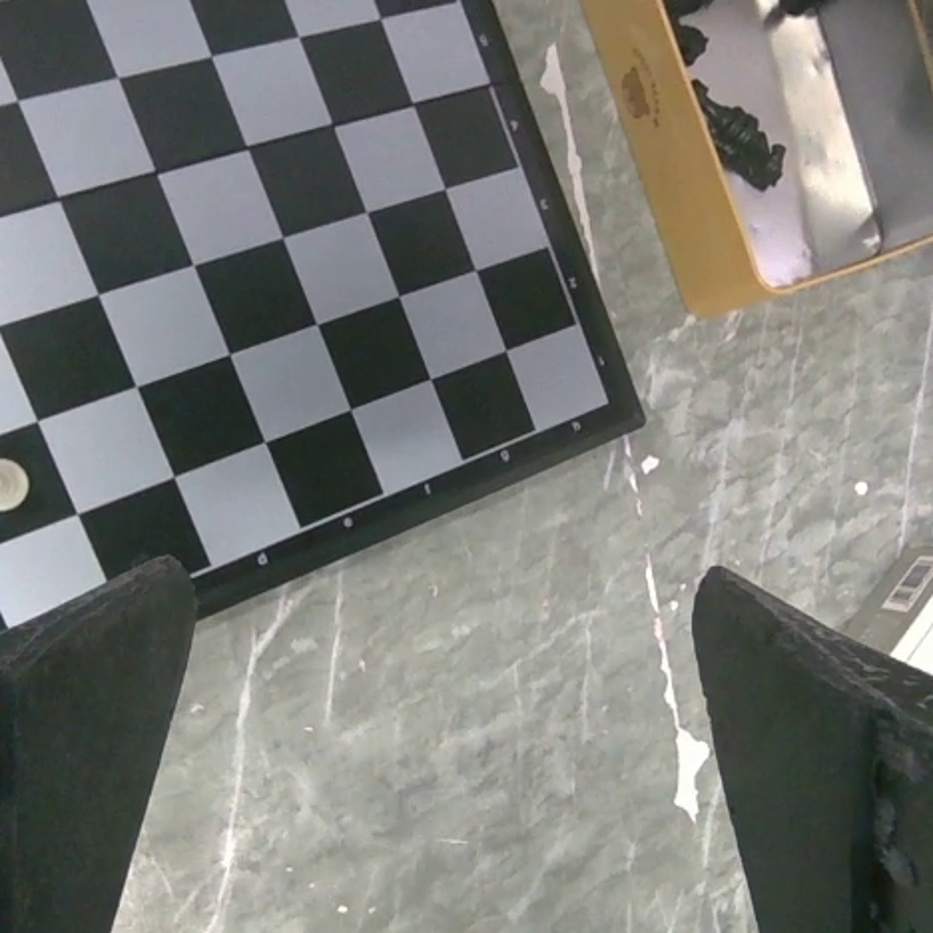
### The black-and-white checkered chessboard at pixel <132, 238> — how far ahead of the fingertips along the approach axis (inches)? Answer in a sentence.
The fingertips would draw even with the black-and-white checkered chessboard at pixel <132, 238> after a forward move of 6.1 in.

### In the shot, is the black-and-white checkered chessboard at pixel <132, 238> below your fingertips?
No.

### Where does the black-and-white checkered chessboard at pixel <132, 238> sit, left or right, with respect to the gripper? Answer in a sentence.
From the hand's current position, the black-and-white checkered chessboard at pixel <132, 238> is to the left.

